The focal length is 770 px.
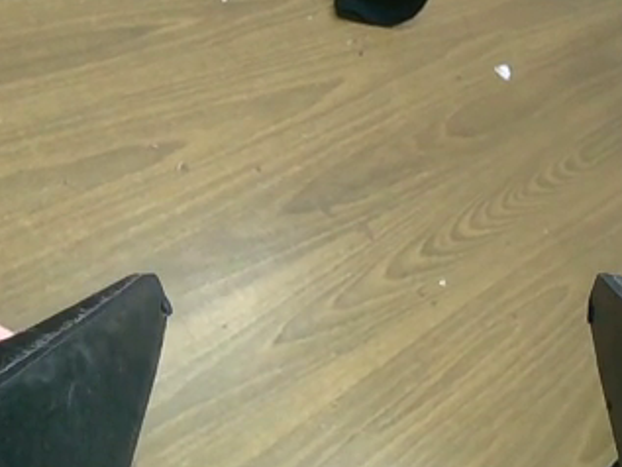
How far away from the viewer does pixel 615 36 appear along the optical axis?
72.7cm

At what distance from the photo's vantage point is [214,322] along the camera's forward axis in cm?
42.9

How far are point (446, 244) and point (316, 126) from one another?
11.9 centimetres

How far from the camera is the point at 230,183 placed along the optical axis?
46.9 centimetres

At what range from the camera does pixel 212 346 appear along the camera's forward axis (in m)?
0.423

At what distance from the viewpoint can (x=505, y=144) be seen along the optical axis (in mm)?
589

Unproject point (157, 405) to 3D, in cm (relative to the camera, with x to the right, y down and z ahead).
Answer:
(-7.5, 8.5, 39.9)

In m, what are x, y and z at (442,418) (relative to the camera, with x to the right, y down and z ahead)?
(0.080, 0.112, 0.464)

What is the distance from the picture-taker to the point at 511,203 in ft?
1.856

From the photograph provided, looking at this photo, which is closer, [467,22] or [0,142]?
[0,142]

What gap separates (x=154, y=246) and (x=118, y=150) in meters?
0.061

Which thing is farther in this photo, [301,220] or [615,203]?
[615,203]

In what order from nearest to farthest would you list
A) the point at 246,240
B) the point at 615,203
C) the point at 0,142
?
the point at 0,142 < the point at 246,240 < the point at 615,203

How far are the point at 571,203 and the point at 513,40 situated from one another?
0.159 meters

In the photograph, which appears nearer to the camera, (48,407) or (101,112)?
(48,407)

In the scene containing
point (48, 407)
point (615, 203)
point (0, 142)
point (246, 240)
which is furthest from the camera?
point (615, 203)

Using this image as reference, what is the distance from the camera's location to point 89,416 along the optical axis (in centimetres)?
12.2

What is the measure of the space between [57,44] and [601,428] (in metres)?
0.425

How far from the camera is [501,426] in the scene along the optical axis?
479mm

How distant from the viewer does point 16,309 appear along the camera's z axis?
390 millimetres

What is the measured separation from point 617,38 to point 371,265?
0.417 metres

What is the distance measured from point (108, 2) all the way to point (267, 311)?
21.7 centimetres

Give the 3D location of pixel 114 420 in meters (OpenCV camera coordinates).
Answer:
(-0.032, 0.031, 0.132)
